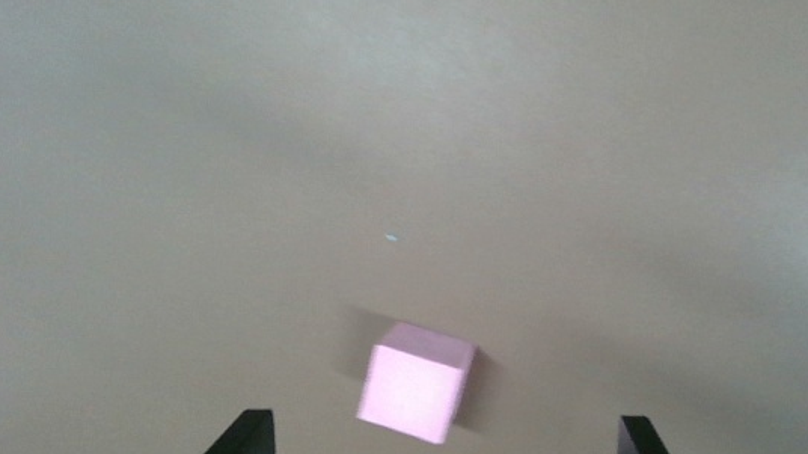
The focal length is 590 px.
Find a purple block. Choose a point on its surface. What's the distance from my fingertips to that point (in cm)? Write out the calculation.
Where the fingertips would meet: at (447, 444), depth: about 16.4 cm
Purple block: at (413, 386), depth: about 41.7 cm
Forward = object depth - fingertip depth = 41.7 - 16.4 = 25.3 cm
Right of the fingertips: about -4.0 cm
Down from the fingertips: about 5.4 cm
Total distance = sqrt(forward^2 + right^2 + down^2) = sqrt(25.3^2 + (-4.0)^2 + 5.4^2) = 26.2 cm
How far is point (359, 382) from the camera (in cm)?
48.7
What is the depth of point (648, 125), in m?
0.42
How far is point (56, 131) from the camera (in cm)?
50.2
